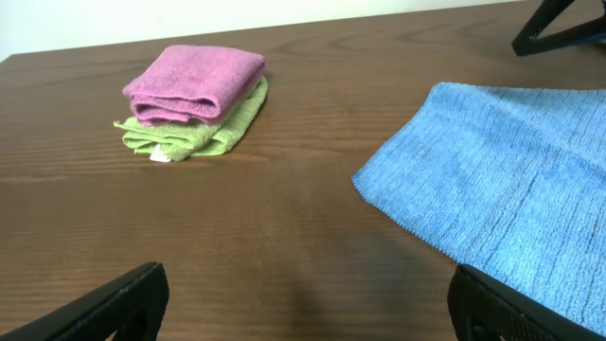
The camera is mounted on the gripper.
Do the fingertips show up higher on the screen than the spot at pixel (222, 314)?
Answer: Yes.
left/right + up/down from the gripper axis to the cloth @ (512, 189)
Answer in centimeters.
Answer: The gripper should go 18 centimeters to the right and 6 centimeters down.
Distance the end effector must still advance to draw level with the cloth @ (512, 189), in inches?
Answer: Something like 6 inches.
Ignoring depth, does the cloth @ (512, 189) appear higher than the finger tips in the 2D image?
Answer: Yes.
